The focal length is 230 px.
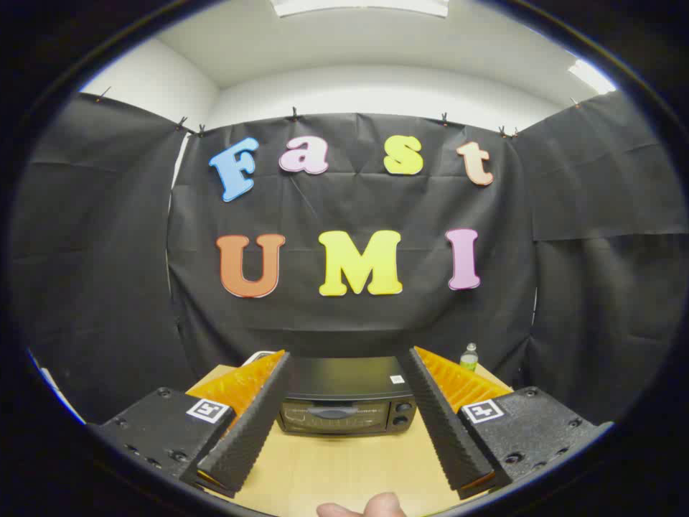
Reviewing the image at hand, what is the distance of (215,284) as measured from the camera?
878 mm

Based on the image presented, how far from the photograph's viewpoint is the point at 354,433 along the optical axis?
1.254ft

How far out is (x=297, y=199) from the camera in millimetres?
952

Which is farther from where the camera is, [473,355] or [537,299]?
[537,299]

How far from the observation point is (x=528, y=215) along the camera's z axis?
90.8cm

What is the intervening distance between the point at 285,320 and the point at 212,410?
874 mm

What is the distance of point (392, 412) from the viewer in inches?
14.95

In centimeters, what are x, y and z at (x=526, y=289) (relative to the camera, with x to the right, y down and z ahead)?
(88.9, 16.8, 86.1)

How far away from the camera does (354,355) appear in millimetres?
865

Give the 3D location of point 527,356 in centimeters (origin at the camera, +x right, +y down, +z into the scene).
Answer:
(94.1, 58.0, 79.7)

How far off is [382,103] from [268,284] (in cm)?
125.6

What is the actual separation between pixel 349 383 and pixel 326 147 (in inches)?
42.30

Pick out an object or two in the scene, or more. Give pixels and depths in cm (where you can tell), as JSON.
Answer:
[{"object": "small green-capped bottle", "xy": [469, 357], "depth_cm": 57.7}, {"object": "pale wooden table", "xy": [346, 467]}, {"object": "black toaster oven", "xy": [346, 406], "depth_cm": 38.2}]

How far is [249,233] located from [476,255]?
3.292ft

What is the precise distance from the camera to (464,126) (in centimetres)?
101.4

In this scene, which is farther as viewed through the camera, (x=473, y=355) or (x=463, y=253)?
(x=463, y=253)

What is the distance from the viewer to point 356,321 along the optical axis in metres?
0.892
